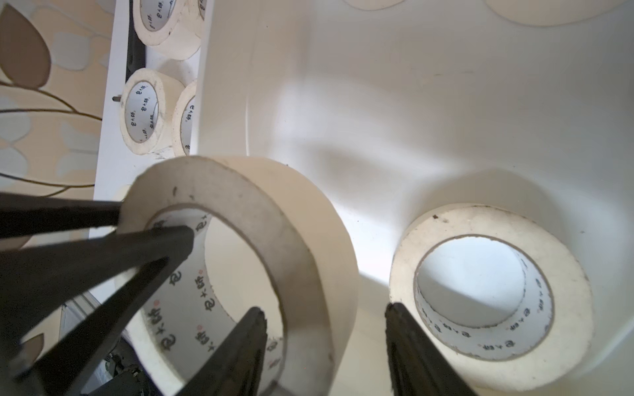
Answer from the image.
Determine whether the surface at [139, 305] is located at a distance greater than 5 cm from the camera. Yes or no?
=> yes
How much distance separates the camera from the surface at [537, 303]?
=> Its depth is about 15.0 cm.
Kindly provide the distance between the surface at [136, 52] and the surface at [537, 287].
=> Roughly 56.5 cm.
